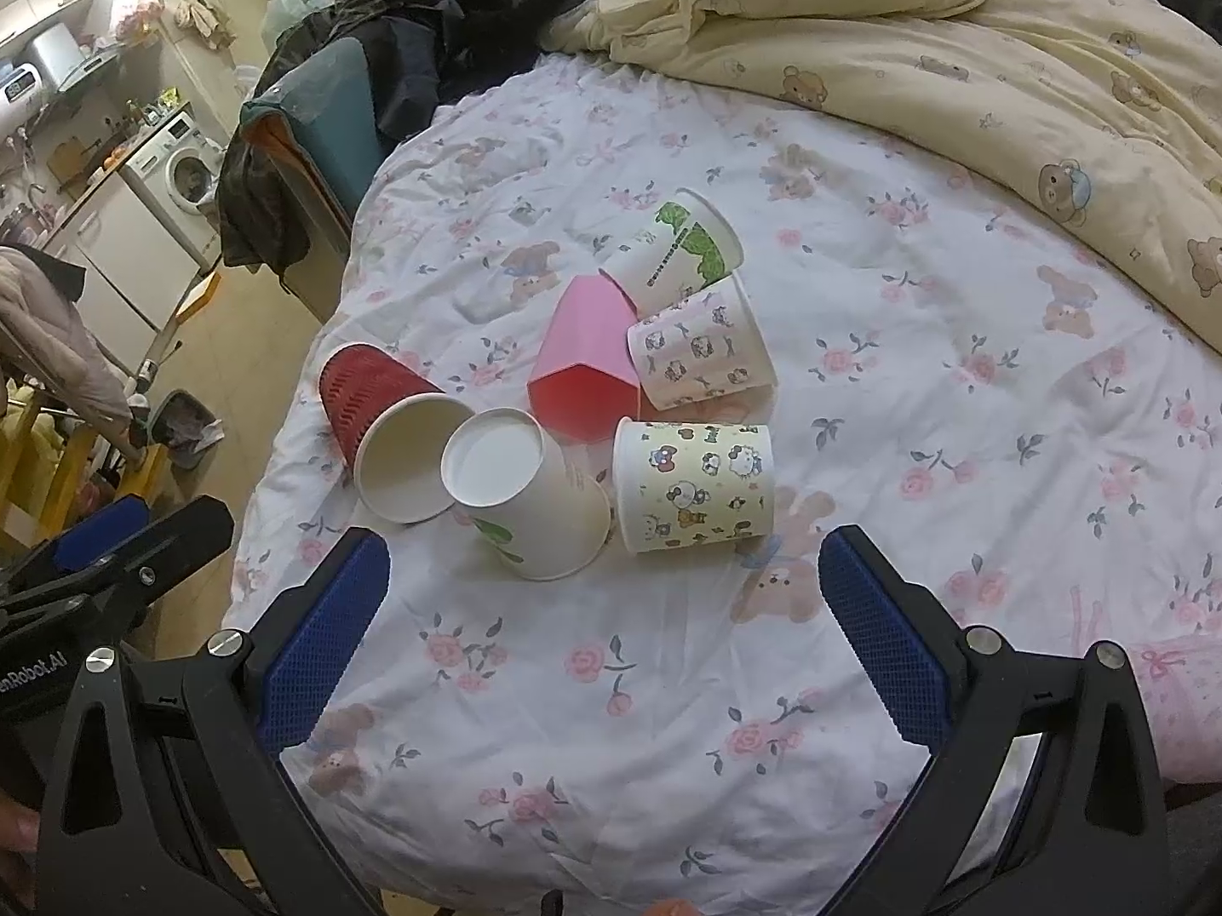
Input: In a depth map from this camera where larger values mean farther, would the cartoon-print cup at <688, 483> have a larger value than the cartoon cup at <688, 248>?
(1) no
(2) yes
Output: 1
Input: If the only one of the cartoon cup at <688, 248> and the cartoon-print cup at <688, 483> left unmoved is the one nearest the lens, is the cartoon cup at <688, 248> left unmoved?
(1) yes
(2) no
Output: 2
